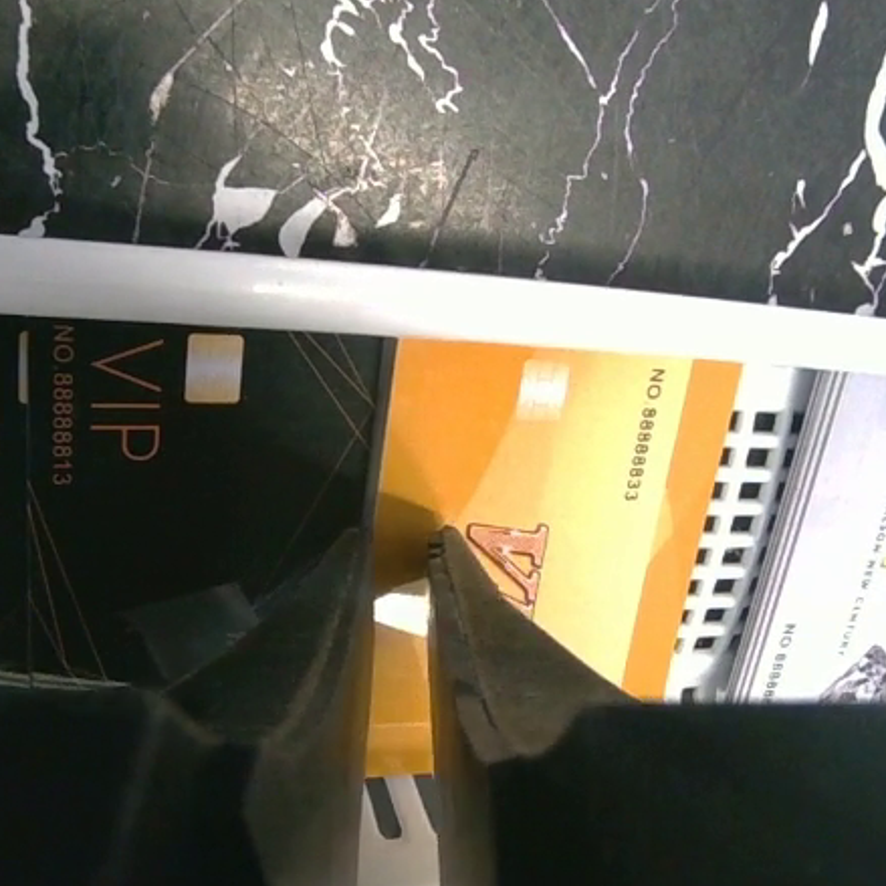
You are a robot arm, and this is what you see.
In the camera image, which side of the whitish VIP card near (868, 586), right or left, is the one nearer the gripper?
left
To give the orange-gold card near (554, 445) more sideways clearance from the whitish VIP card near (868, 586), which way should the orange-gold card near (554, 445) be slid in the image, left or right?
left
